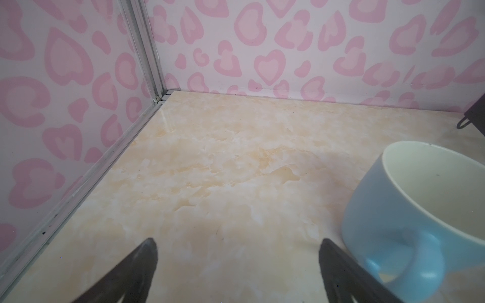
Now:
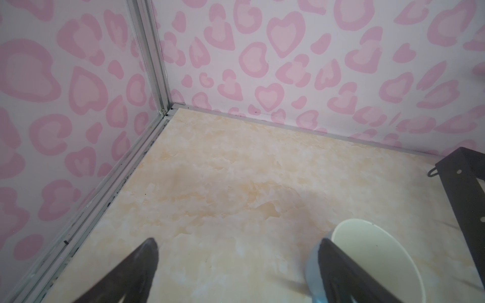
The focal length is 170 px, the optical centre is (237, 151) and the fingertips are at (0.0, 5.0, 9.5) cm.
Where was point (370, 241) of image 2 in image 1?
[427, 170]
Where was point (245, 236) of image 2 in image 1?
[262, 203]
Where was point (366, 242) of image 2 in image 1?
[422, 174]
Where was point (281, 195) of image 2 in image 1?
[297, 159]
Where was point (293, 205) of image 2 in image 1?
[312, 167]
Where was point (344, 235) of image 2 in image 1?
[392, 167]
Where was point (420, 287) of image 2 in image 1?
out of view
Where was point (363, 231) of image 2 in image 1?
[417, 158]
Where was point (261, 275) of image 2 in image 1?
[287, 243]
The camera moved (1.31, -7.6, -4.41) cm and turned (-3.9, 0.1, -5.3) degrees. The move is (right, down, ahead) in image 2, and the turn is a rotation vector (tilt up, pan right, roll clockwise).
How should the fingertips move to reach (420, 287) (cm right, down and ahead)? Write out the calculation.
Match in image 1: out of view, so can't triangulate
Depth by eye: about 15.5 cm
Right of the camera: about 16.8 cm
Down from the camera: about 11.7 cm
From the fingertips = (right, down, depth) - fingertips = (16.8, 11.7, 15.5) - (0.0, 5.0, 9.5) = (16.8, 6.7, 6.0) cm
Between the fingers? no
